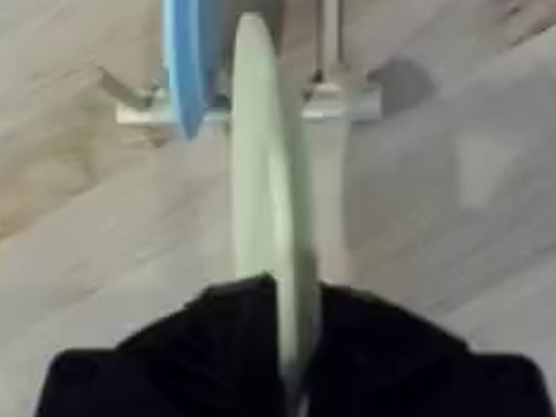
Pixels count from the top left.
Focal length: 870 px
<question>Checking: how far is the point at (340,113) from my camera right now?</question>
<answer>about 398 millimetres</answer>
<question>Give the depth of the point at (545,39) relative to the camera.</question>
<answer>about 400 millimetres</answer>
<question>how far away is the point at (170,189) from the camera in this shot</question>
<answer>about 426 millimetres</answer>
<question>what depth is the point at (440,237) at</question>
<answer>about 402 millimetres</answer>
<question>How far does the point at (48,25) lie from the point of view of this shot?</question>
<answer>about 442 millimetres</answer>
<question>depth from camera for the point at (1,46)</question>
<answer>about 446 millimetres</answer>
<question>Checking: how far is the point at (218,89) from my camera right now?</question>
<answer>about 383 millimetres</answer>
